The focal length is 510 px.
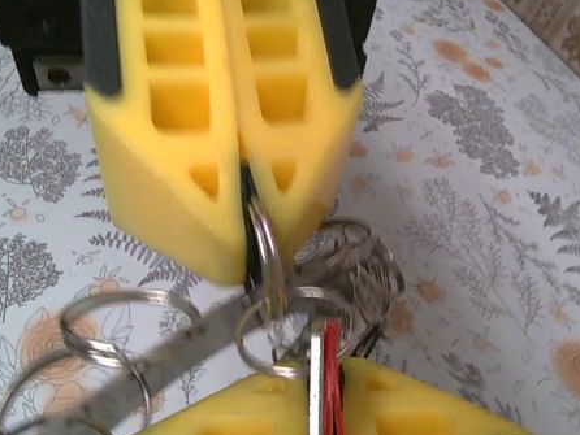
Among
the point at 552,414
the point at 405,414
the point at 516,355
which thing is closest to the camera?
the point at 405,414

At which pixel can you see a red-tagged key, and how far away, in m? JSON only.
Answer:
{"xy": [333, 434], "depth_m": 0.065}

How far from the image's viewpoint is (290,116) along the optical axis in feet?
0.333

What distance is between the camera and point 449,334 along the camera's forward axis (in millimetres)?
344

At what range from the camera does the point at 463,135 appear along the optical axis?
47.3 cm

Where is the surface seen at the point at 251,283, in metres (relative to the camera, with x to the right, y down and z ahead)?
(-0.007, 0.012, 0.094)

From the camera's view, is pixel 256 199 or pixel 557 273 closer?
pixel 256 199

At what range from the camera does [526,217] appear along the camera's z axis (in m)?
0.424

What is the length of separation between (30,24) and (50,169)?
9.99 inches

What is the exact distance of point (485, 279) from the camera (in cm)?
37.7

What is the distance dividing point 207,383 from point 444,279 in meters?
0.183

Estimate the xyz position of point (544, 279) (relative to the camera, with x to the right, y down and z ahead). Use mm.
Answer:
(199, 49, 388)

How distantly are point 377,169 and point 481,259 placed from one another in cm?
11.0

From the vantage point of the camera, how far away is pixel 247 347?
0.313m

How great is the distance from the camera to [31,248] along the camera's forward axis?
324 mm

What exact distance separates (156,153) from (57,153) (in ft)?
1.057

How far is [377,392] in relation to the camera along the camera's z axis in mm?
76

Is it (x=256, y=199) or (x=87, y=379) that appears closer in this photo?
(x=256, y=199)

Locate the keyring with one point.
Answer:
(263,252)
